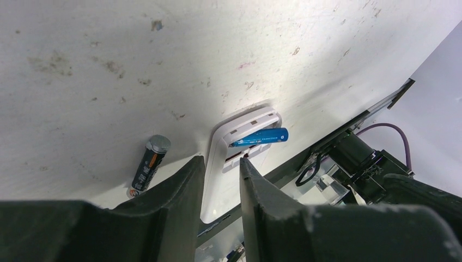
Suppose a light puff of air blows the dark battery seen at 158,144 slightly toward the camera's right. Do the dark battery seen at 158,144 and the blue battery seen at 274,135 end up further apart or closer together?
closer together
To drag the dark battery seen at 158,144 away from the blue battery seen at 274,135, should I pull it leftward in the picture?
yes
